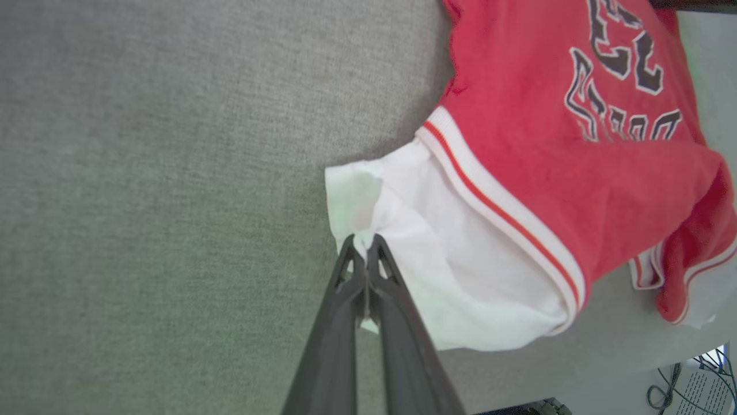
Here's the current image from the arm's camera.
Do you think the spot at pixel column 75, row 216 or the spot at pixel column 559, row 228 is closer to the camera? Pretty sure it's the spot at pixel column 75, row 216.
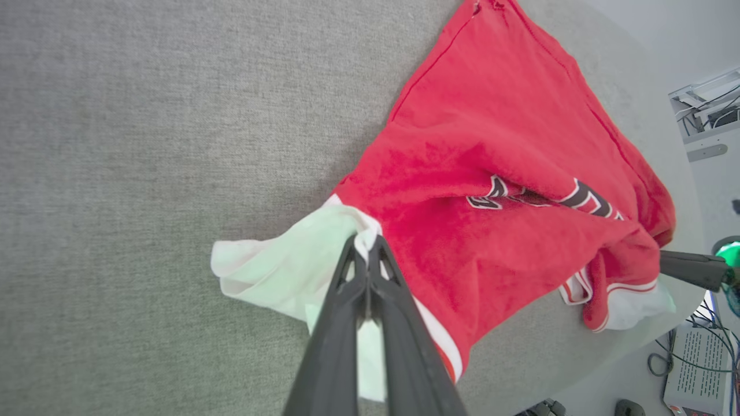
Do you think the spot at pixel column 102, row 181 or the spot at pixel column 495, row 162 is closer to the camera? Pretty sure it's the spot at pixel column 102, row 181.
